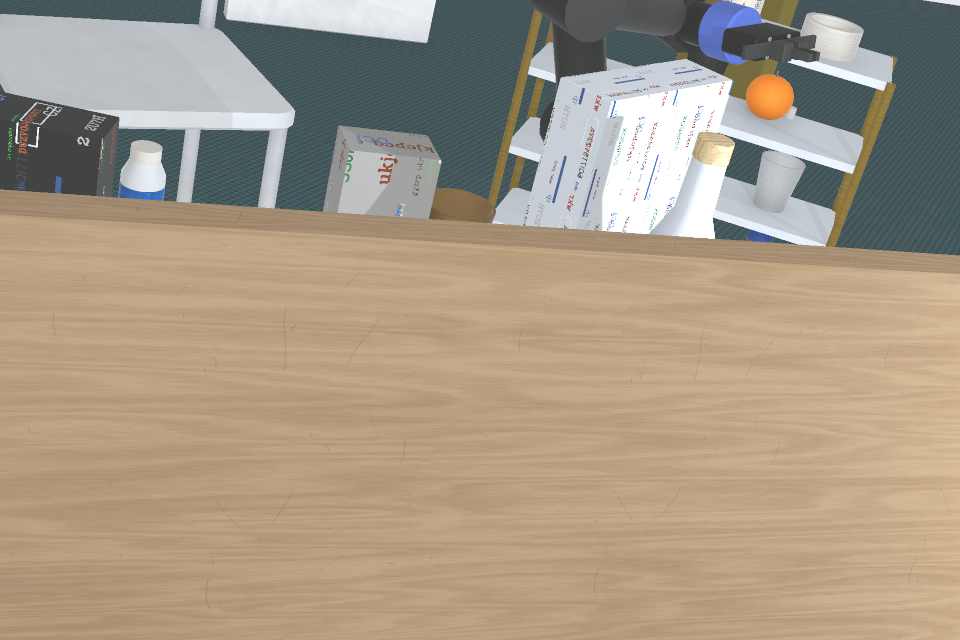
[request] Which has the larger distance to the camera, the point at [482, 205] or the point at [499, 211]? Tell me briefly.
[reply] The point at [499, 211], by depth.
[request] What's the straight distance from the point at [181, 32] over to the point at [499, 211]? Answer in a sentence.
[reply] They're about 2.1 feet apart.
[request] If I'm looking through this camera, how far away is the point at [379, 98]? Tell me briefly.
[reply] Close to 12.2 feet.
[request] Estimate how far from the lens the point at [62, 129] is. Answer in a sentence.
[reply] It's about 3.9 feet away.
[request] I'd like to know the distance between the point at [379, 98] and the point at [358, 193]. Answer in a sentence.
[reply] I'd say 8.2 feet.
[request] Judging from the image, how far is the point at [62, 129] from the point at [482, 205]? Tell me briefly.
[reply] About 1.3 feet apart.
